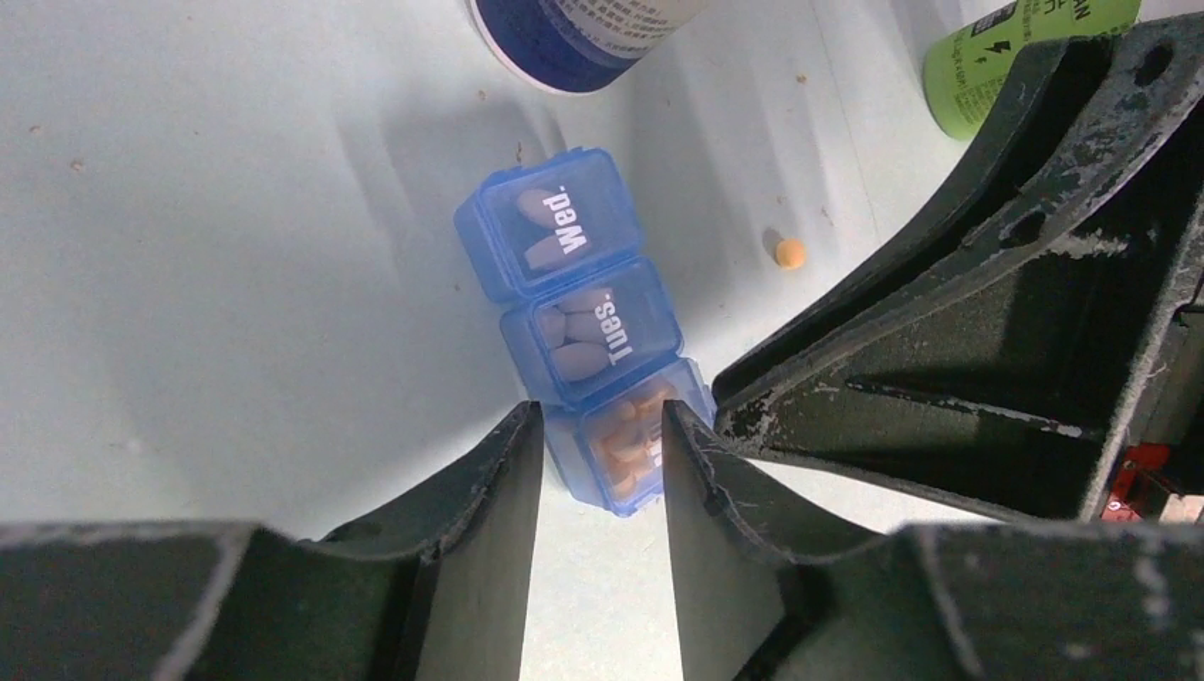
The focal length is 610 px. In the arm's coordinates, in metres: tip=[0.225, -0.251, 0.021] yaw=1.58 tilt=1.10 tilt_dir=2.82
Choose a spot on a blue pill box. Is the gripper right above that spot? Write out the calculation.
Blue pill box: at (545, 220)
Going straight down, the gripper lands at: (599, 419)
Error right in the picture ≈ -0.019 m
Error up in the picture ≈ 0.045 m
Picture right, in the arm's axes = (cos(yaw), sin(yaw)) = (cos(1.58), sin(1.58)) = (-0.009, 1.000)
Picture up, in the arm's axes = (-sin(yaw), cos(yaw)) = (-1.000, -0.009)
Move = error right × picture right + error up × picture up = -0.019 × (-0.009, 1.000) + 0.045 × (-1.000, -0.009) = (-0.045, -0.019) m
Goal = tip + move = (0.225, -0.251) + (-0.045, -0.019) = (0.180, -0.270) m
Distance to move = √((-0.045)² + (-0.019)²) = 0.049 m
Lined up (within 0.02 m)? 0.049 ≥ 0.02, so no
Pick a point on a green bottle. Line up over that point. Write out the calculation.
Green bottle: at (967, 63)
Going straight down, the gripper lands at: (599, 419)
Error right in the picture ≈ 0.186 m
Error up in the picture ≈ 0.153 m
Picture right, in the arm's axes = (cos(yaw), sin(yaw)) = (cos(1.58), sin(1.58)) = (-0.009, 1.000)
Picture up, in the arm's axes = (-sin(yaw), cos(yaw)) = (-1.000, -0.009)
Move = error right × picture right + error up × picture up = 0.186 × (-0.009, 1.000) + 0.153 × (-1.000, -0.009) = (-0.155, 0.185) m
Goal = tip + move = (0.225, -0.251) + (-0.155, 0.185) = (0.070, -0.066) m
Distance to move = √((-0.155)² + 0.185²) = 0.241 m
Already lined up (within 0.02 m)? 0.241 ≥ 0.02, so no
